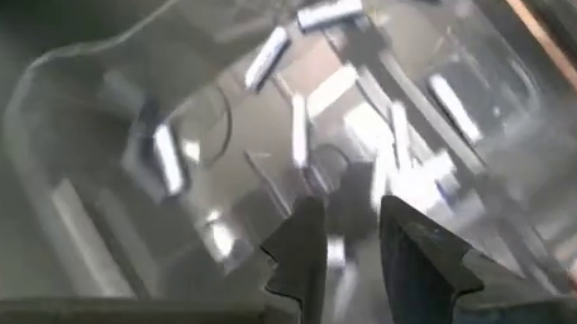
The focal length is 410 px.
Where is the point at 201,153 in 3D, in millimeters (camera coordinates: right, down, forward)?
(-56, -6, 268)

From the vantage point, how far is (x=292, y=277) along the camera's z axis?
66mm

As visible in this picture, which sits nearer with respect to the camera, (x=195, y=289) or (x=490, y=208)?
(x=490, y=208)

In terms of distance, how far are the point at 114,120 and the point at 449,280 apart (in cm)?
26.5

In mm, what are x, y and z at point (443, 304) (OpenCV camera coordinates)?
(26, 23, 67)

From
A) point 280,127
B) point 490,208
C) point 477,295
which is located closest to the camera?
point 477,295

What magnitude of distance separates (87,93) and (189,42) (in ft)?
0.26

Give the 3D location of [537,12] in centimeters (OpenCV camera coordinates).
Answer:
(14.9, -9.0, 23.4)

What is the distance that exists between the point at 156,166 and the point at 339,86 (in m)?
0.13

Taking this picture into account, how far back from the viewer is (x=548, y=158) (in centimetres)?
22.8

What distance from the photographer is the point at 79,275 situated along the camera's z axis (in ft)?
0.91

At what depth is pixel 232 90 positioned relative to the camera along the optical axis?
0.27 m

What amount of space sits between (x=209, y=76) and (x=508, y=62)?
18.7cm

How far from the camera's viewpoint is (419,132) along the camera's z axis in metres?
0.24

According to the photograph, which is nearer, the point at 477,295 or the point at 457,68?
the point at 477,295

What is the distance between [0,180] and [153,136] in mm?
119

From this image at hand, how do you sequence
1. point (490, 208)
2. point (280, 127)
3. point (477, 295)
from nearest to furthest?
point (477, 295) < point (490, 208) < point (280, 127)

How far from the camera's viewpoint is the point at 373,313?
24.0 centimetres

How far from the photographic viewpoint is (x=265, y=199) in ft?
0.85

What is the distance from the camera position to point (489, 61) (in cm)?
23.8

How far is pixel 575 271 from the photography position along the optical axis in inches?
8.68

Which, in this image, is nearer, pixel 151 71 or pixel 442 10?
pixel 442 10

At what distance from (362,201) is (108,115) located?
180mm
